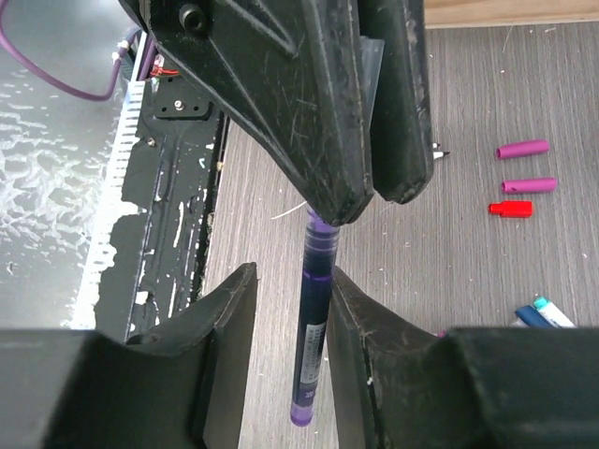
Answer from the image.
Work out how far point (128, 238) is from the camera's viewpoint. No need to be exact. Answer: Around 15 in
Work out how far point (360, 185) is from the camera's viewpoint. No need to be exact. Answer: Around 3 in
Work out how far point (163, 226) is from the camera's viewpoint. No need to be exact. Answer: Around 15 in
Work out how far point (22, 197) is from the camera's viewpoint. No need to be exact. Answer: Around 17 in
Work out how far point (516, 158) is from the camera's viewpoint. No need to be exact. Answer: Around 14 in
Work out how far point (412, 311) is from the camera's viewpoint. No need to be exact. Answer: Around 13 in
